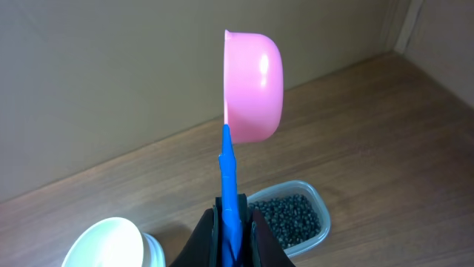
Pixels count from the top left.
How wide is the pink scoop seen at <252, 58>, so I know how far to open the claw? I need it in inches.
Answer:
1.4 inches
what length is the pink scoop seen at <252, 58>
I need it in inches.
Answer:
2.6 inches
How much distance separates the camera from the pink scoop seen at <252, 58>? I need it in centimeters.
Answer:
13.8 centimeters
